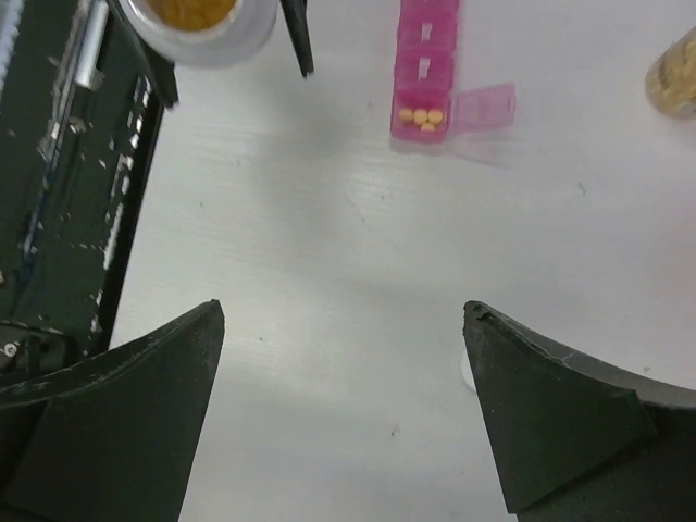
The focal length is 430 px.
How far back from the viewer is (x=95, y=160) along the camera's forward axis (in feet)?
1.013

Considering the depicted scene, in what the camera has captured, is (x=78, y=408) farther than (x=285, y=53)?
No

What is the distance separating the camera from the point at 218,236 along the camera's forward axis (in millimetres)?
299

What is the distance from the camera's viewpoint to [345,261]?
29.2 centimetres

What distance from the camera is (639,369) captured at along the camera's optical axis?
0.897 ft

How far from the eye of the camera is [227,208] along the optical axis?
30.1cm

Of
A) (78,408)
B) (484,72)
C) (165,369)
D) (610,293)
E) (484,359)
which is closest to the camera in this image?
(78,408)

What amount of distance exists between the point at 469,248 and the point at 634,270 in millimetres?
110

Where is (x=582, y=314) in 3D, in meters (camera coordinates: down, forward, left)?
(0.035, 0.279, -0.155)

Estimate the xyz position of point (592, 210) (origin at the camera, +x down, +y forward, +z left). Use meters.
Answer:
(-0.035, 0.286, -0.166)

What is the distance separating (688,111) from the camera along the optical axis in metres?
0.280

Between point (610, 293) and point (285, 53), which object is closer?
point (610, 293)

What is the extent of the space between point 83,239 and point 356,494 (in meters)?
0.259

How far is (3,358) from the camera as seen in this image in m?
0.289

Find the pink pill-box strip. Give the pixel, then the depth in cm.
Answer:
(426,53), 28.2 cm

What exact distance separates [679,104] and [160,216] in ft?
1.187

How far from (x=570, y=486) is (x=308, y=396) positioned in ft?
0.720

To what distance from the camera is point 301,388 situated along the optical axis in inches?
11.20
